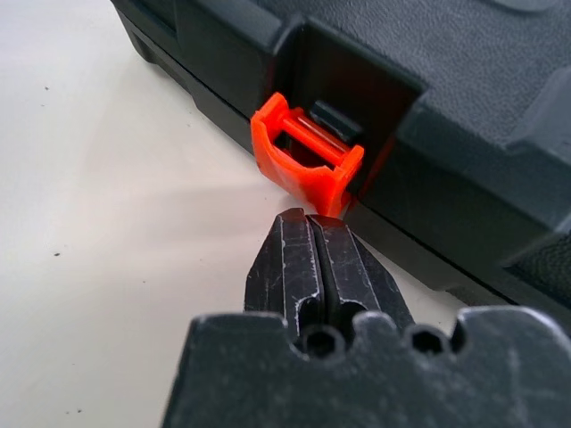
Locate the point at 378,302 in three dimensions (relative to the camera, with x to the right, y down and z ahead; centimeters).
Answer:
(1.7, 1.6, 6.3)

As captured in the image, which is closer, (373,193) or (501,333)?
(501,333)

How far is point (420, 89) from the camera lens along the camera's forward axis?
0.074 metres

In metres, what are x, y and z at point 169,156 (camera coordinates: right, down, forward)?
(-0.045, -0.021, 0.139)

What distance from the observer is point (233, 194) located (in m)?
0.132

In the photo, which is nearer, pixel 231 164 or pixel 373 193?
pixel 373 193

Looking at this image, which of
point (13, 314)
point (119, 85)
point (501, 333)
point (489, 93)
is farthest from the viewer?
point (119, 85)

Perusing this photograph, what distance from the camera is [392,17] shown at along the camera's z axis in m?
0.083

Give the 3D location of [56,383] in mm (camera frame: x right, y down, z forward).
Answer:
(-66, 51, 103)

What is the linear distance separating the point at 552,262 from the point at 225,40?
9.0 cm

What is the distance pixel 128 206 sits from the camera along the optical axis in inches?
5.06

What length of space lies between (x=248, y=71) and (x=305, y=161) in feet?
0.090

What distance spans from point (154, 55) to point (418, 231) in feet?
0.414

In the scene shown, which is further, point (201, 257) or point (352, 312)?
point (201, 257)

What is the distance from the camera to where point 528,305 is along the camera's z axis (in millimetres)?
81

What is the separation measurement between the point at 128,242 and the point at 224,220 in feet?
0.112

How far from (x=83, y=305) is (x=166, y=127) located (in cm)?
7.4

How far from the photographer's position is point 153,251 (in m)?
0.122

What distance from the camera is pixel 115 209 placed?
128 millimetres

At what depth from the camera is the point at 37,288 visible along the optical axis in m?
0.114

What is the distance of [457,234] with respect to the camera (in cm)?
7.9

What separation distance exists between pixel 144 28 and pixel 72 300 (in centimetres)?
9.4

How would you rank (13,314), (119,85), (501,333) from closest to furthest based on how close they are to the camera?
(501,333)
(13,314)
(119,85)
